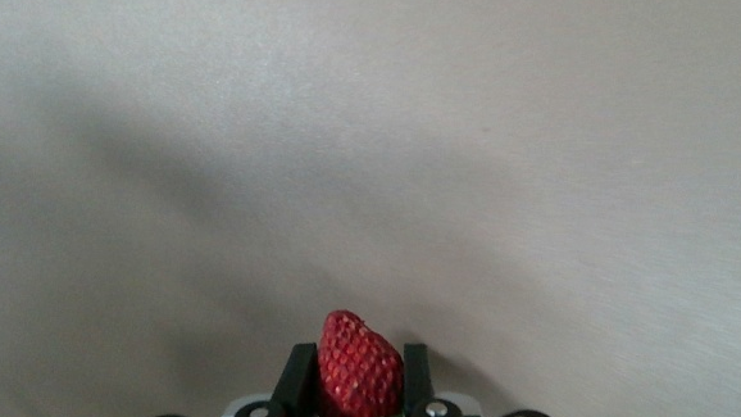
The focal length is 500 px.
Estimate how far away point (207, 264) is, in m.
0.20
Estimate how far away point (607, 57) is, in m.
0.17
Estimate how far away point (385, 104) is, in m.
0.19
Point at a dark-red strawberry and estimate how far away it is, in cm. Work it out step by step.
Position in the image: (359, 380)
Edge pixels: (318, 379), (403, 379)
Apparent size = 403 - 318 = 85 px
Actual size ≈ 2.4 cm
Distance = focal length · actual size / apparent size = 500 · 2.4 / 85 = 14.1 cm
